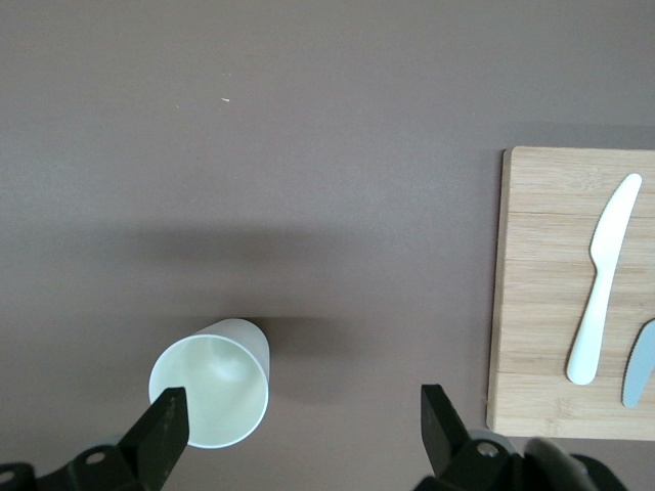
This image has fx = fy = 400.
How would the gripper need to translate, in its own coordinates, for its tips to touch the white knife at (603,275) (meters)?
Right: 0.231 m / up: 0.019 m / forward: 0.152 m.
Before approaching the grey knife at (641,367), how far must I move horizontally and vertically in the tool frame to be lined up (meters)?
Right: 0.267 m / down: 0.057 m.
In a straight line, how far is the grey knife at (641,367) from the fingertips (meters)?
0.311 m.
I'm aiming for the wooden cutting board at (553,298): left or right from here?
Right.
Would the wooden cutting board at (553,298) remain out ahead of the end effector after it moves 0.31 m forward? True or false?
False.
